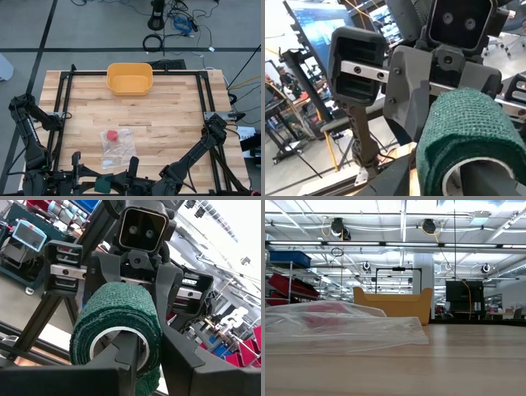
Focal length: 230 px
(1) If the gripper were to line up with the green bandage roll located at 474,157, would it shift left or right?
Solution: Right.
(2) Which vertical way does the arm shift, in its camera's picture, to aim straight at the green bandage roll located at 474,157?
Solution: Up.
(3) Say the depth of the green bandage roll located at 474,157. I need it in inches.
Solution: 3.6 inches.
